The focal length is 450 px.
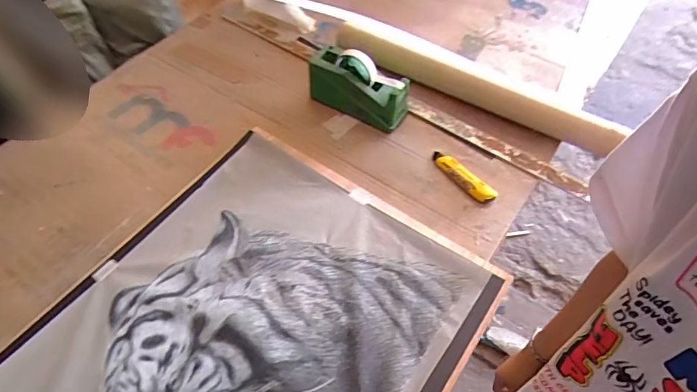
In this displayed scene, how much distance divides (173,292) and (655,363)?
63.6 cm

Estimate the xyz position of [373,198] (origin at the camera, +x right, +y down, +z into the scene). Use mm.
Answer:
(45, 6, 820)

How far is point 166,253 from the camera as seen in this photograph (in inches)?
29.21

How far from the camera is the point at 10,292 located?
0.71 metres

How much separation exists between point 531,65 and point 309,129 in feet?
1.77

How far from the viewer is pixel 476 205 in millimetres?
811

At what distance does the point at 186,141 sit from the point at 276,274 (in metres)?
0.38

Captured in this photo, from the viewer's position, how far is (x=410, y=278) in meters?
0.72

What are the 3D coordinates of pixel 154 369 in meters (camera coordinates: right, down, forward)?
(-0.279, 0.250, 0.632)

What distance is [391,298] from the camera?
70.0cm

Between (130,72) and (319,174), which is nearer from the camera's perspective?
(319,174)

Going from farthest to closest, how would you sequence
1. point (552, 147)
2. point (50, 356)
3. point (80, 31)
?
point (80, 31) > point (552, 147) > point (50, 356)

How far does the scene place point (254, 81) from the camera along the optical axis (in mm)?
1025

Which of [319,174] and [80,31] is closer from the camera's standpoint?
[319,174]

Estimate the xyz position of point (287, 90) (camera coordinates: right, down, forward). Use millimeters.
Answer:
(-136, -231, 997)

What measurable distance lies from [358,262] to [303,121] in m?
0.35

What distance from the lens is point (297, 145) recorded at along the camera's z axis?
2.930ft

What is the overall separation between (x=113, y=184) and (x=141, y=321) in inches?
11.93

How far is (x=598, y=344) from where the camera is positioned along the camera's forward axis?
33.5cm

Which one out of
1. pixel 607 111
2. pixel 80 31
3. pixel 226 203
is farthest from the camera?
pixel 607 111

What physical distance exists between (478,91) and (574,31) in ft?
1.30

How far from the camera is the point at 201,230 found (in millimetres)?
771
